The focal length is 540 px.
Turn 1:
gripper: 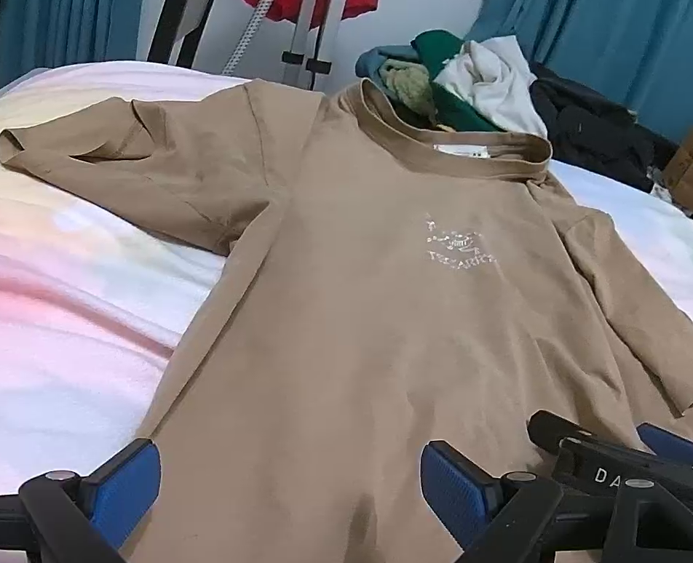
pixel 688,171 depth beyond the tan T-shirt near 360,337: 1.3 metres
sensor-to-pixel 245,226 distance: 0.3 metres
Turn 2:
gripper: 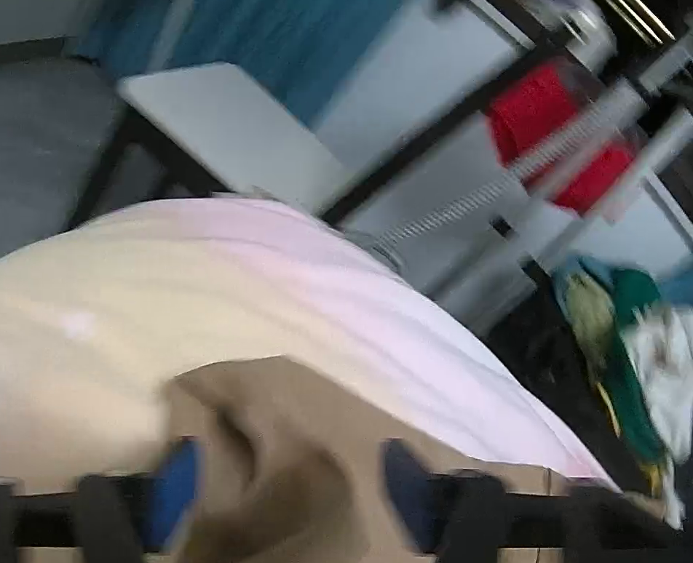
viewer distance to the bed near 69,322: 0.2 metres
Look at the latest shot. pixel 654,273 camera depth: 1.5 metres
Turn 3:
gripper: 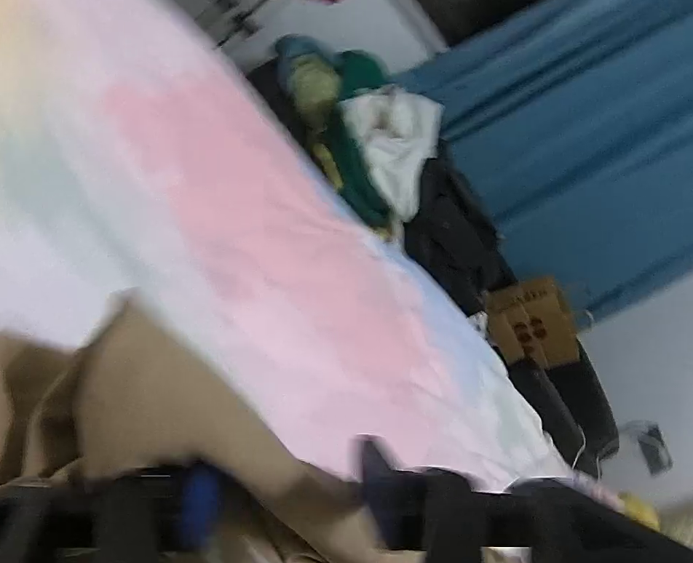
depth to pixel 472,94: 1.6 metres
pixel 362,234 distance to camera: 0.5 metres
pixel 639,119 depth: 1.7 metres
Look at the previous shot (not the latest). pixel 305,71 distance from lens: 1.5 metres
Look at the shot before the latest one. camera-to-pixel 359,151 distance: 1.7 metres
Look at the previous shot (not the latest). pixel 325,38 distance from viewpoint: 1.5 metres
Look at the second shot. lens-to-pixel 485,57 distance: 1.4 metres
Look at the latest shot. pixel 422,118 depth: 1.4 metres
